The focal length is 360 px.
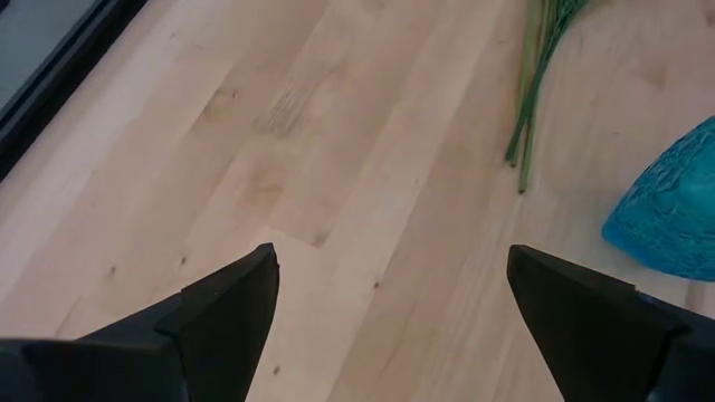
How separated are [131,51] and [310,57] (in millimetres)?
162

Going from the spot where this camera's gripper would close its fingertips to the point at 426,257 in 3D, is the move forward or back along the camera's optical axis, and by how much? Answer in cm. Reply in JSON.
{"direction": "forward", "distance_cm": 14.6}

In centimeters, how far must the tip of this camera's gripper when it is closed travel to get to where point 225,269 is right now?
4.8

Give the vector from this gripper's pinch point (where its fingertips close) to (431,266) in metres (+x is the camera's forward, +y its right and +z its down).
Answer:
(0.144, 0.040, 0.024)

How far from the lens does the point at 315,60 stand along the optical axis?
31.0cm

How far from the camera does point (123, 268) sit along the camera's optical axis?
0.856 ft

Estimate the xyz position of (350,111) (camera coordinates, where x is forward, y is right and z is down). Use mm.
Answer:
(294, -8, -76)

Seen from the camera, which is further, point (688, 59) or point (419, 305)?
point (688, 59)

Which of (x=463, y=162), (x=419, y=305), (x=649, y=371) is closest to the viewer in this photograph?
(x=649, y=371)

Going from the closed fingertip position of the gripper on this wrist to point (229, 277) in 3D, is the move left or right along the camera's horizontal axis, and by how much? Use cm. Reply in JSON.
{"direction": "left", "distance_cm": 4.0}

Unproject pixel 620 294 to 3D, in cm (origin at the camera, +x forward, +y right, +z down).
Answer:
(7.3, 5.3, 1.8)

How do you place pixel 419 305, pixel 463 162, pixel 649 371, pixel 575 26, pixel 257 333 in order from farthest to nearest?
pixel 575 26 > pixel 463 162 > pixel 419 305 > pixel 257 333 > pixel 649 371

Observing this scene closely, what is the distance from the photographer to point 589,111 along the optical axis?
0.285 meters

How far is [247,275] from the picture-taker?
0.272 ft

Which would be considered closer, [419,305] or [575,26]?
[419,305]

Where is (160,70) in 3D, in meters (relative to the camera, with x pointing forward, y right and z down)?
(0.313, -0.174, -0.117)

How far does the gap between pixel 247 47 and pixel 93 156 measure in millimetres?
156

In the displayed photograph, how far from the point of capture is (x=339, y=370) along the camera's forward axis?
23.6cm

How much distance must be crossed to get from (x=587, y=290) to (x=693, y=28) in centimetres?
36.8

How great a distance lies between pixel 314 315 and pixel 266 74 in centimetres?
20.2

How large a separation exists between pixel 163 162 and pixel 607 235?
336mm

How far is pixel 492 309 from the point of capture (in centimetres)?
24.3

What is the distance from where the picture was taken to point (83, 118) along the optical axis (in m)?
0.300

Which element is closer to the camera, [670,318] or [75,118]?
[670,318]

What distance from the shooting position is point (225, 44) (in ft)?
1.045

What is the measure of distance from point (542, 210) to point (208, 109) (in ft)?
0.899

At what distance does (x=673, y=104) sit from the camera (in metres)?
0.284
